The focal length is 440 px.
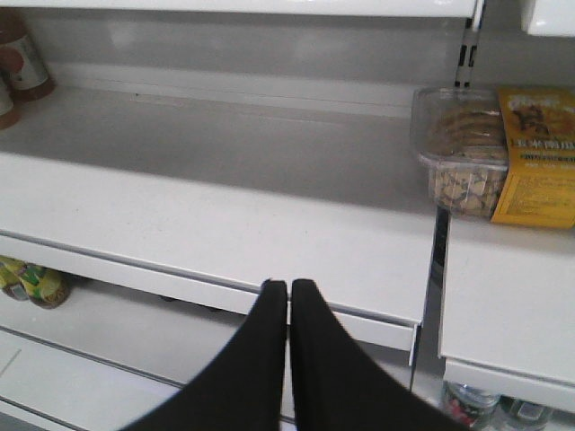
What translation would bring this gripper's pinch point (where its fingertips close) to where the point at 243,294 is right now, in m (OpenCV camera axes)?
(-0.045, 0.064, 0.323)

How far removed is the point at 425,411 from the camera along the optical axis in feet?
0.207

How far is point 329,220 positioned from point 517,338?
21.5cm

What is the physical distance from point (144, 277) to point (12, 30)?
0.567 meters

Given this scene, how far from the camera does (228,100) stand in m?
0.741

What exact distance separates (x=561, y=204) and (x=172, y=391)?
58.5 cm

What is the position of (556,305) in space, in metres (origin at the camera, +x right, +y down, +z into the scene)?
(0.230, 0.091, 0.385)

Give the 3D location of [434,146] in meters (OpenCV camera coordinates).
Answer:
(0.144, -0.053, 0.441)

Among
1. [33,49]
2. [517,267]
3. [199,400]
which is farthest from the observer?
[33,49]

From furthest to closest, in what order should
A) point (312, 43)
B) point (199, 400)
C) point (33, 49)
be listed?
point (33, 49)
point (312, 43)
point (199, 400)

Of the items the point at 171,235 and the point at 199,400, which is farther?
the point at 171,235

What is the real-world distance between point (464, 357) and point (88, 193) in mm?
487

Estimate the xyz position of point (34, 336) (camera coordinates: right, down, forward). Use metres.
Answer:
(-0.457, 0.245, 0.808)

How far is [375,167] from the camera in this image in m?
0.568

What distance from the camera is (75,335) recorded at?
0.801m

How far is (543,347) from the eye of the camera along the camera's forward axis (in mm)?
357

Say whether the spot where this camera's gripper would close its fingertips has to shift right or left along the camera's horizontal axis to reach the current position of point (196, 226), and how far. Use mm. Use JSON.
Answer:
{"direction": "left", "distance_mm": 107}

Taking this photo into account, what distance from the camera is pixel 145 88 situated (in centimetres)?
79.7

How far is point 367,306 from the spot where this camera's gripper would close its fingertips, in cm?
30.4

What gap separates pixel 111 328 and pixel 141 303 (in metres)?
0.063

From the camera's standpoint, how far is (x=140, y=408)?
67.4cm

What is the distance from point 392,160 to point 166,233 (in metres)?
0.295

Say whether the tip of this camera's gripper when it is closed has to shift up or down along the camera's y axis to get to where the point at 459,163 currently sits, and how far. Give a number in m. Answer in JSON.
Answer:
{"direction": "up", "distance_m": 0.064}

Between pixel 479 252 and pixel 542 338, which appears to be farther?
pixel 479 252

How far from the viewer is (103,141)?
2.283ft

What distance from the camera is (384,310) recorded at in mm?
404

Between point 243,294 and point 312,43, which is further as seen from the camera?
point 312,43
